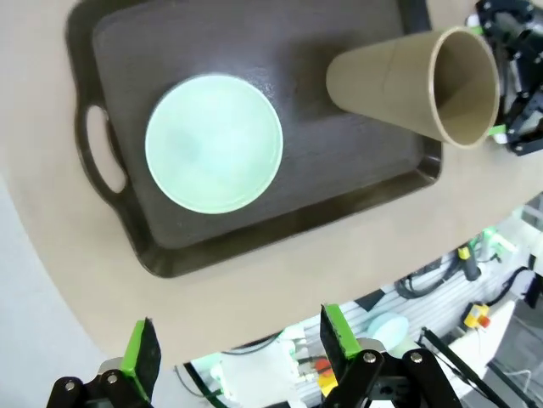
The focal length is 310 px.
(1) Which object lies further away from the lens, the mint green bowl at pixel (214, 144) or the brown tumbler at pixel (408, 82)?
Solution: the mint green bowl
